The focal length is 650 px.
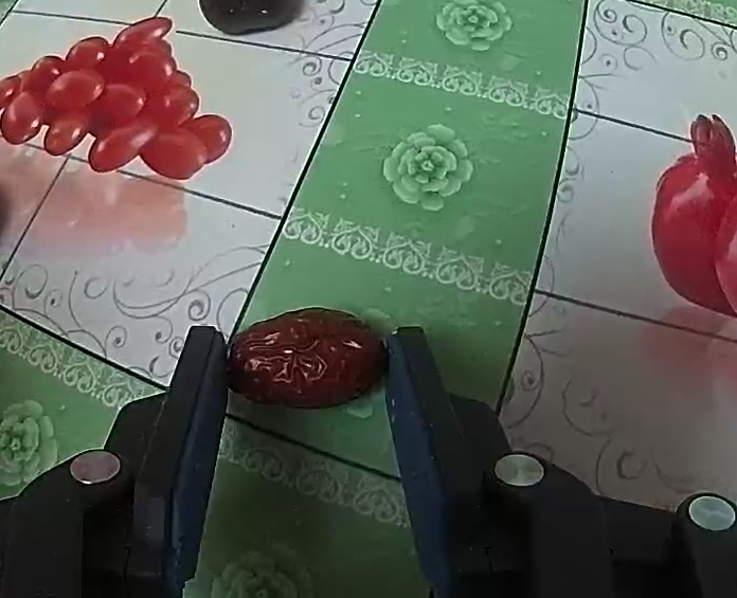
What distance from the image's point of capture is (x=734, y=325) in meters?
0.127

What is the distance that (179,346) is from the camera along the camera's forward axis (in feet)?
0.456

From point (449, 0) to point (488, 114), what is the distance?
41 millimetres

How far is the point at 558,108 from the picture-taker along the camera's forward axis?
5.96 inches

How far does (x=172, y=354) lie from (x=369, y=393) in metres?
0.044

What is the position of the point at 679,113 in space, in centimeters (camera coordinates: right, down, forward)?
(8.0, -4.3, 14.7)

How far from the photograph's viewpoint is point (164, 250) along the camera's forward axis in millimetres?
148

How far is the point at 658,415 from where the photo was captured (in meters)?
0.123

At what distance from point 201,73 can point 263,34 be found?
21 mm

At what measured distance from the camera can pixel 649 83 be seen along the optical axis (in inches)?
5.96

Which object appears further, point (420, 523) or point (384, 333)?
point (384, 333)

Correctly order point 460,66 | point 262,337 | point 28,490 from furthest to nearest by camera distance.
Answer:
point 460,66 → point 262,337 → point 28,490

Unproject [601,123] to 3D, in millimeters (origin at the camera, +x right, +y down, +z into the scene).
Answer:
(58, -41, 149)

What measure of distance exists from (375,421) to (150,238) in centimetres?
6.9

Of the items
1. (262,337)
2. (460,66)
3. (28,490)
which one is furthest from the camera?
(460,66)

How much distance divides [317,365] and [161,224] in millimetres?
59

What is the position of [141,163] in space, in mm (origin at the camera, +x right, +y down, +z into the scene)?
(-59, -34, 158)

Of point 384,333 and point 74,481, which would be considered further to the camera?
point 384,333

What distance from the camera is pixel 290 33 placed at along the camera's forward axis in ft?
0.554

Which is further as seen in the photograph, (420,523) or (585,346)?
(585,346)

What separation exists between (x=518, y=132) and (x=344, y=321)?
64 millimetres

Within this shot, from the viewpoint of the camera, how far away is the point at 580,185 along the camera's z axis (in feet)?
0.469

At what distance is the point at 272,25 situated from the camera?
17.1 cm
